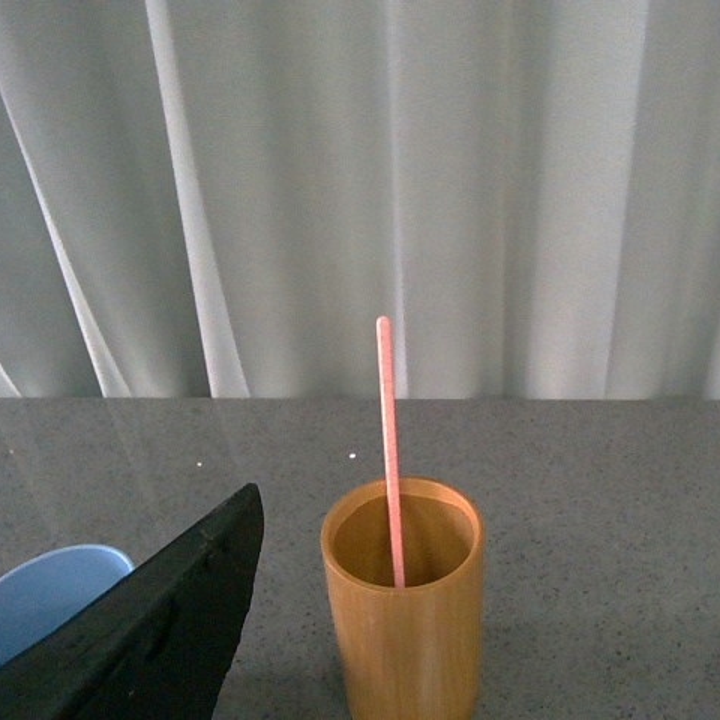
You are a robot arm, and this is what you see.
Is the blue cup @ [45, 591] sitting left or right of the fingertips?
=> left
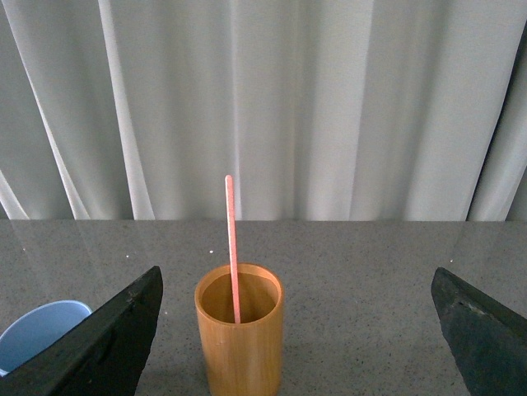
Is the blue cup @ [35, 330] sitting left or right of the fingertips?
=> left
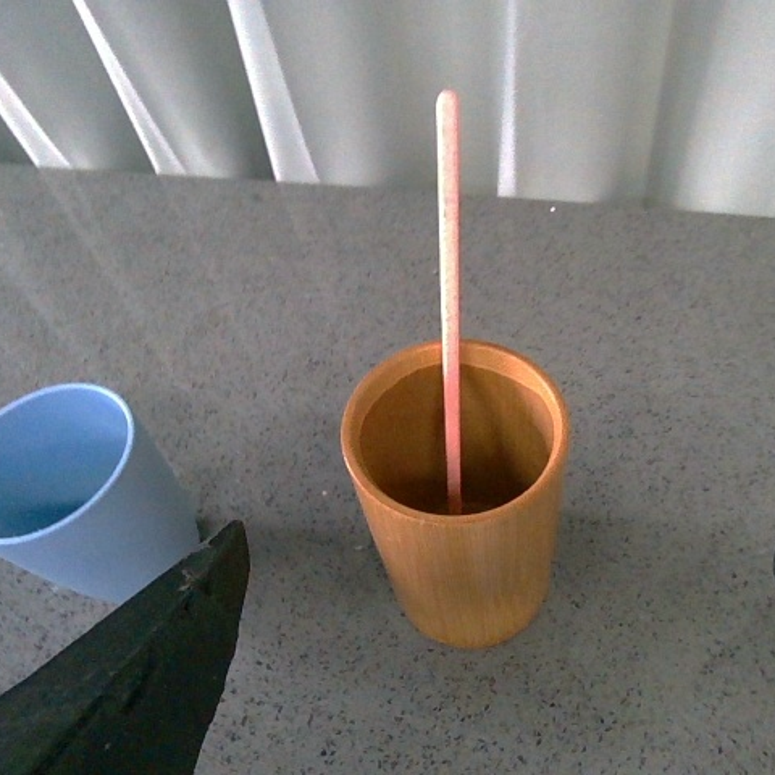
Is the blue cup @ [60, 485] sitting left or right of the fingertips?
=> left
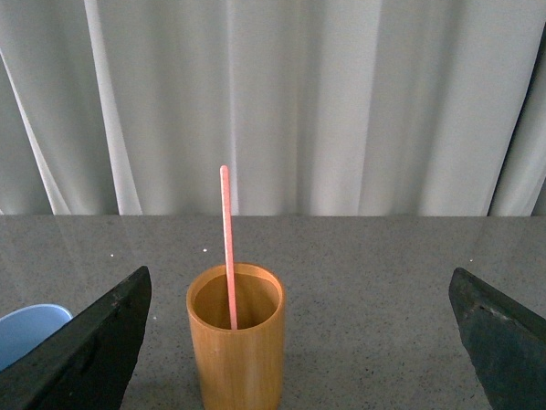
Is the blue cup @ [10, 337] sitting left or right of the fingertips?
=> left
